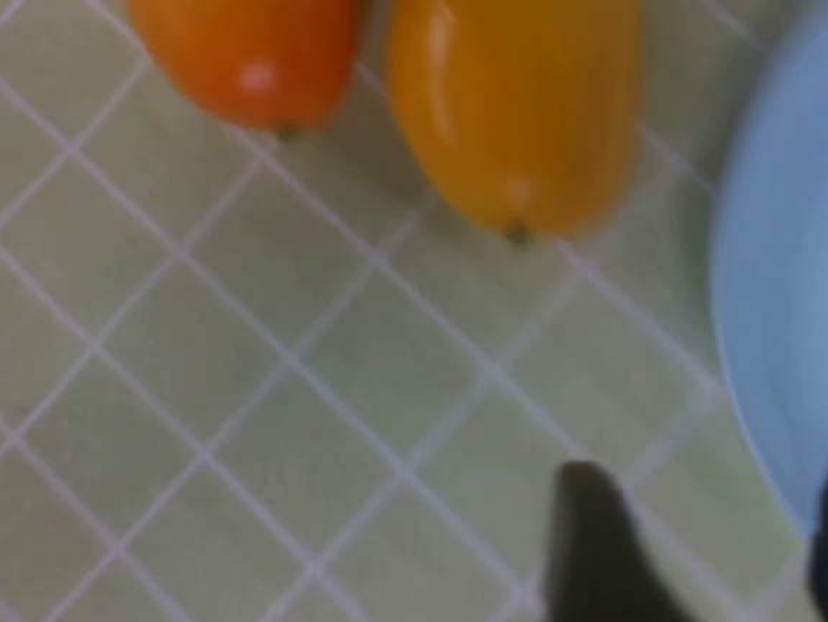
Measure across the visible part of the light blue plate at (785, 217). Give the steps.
Real span ≈ 12.9 cm
Edge pixels: (782, 52), (782, 498)
Apparent span = 498 − 52 = 446 px
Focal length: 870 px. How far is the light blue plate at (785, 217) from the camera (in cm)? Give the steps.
Depth = focal length × real span / apparent span = 870 × 12.9 / 446 = 25.2 cm
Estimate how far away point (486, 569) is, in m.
0.272
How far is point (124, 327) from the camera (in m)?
0.292
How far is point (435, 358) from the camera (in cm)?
27.5
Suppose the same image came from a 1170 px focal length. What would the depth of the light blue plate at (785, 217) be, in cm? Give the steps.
Depth = focal length × real span / apparent span = 1170 × 12.9 / 446 = 33.8 cm
